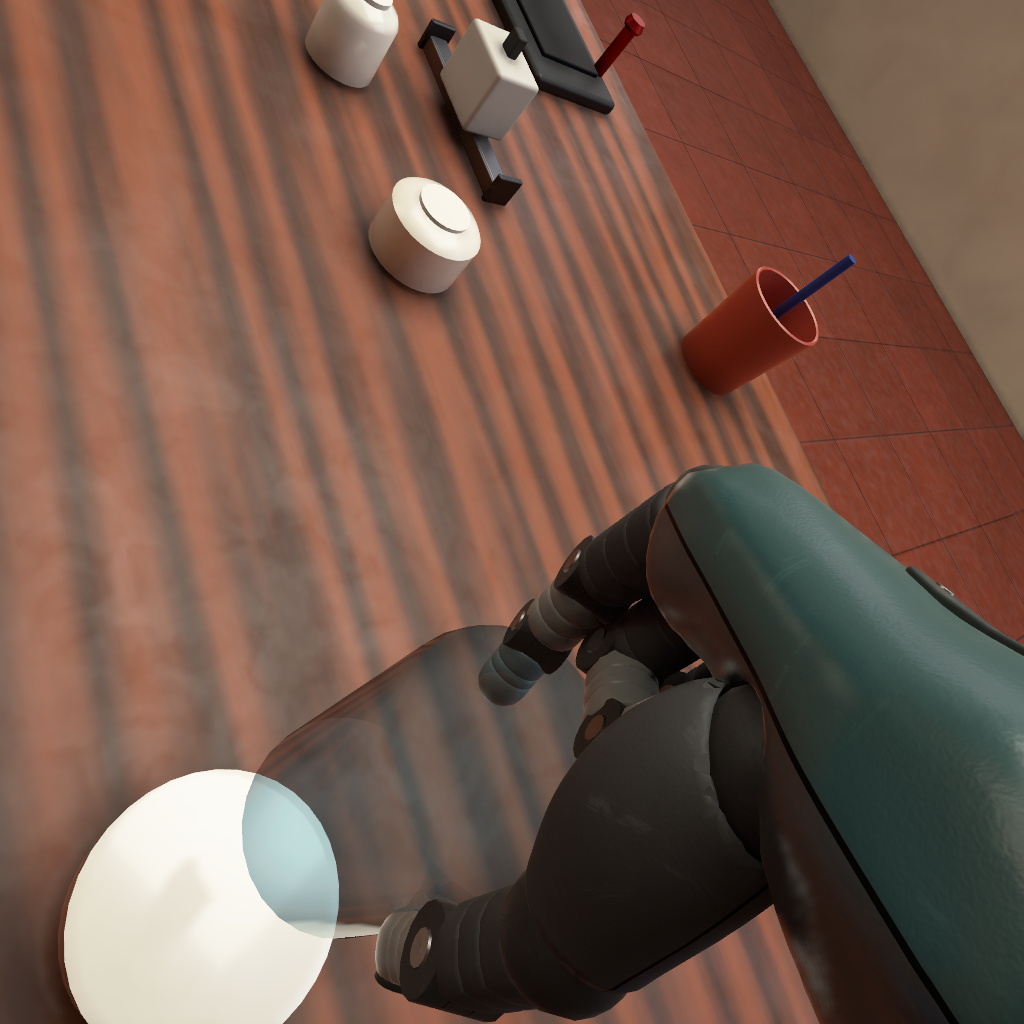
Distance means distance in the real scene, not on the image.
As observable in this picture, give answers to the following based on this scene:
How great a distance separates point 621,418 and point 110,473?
419mm

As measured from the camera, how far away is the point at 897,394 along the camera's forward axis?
3.267 meters

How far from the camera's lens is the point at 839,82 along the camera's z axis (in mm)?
4593

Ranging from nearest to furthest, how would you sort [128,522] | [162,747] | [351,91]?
1. [162,747]
2. [128,522]
3. [351,91]

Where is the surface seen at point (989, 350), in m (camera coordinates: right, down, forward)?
(2.610, -0.883, 4.150)

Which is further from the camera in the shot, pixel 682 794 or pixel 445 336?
pixel 445 336

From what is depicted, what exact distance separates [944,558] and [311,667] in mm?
2977

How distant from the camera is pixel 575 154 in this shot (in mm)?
828

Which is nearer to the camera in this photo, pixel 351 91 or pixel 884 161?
pixel 351 91

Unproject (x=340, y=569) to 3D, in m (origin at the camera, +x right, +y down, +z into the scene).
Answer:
(-0.100, 0.034, 0.443)

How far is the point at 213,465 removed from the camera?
0.423 m

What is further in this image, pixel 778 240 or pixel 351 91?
pixel 778 240

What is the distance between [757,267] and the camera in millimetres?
2955

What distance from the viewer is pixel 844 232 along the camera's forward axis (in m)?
3.785

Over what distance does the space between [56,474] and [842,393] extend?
2.990 metres

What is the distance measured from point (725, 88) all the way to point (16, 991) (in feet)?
13.774

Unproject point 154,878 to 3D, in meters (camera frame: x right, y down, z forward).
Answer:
(-0.138, 0.141, 0.293)

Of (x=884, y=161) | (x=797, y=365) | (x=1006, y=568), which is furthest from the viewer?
(x=884, y=161)

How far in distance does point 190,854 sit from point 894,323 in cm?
401.5

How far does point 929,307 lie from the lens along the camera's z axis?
410.7 centimetres

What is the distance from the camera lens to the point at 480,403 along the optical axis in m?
0.572

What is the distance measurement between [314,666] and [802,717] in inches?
14.11

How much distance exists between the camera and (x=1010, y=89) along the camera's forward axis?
3.960 metres
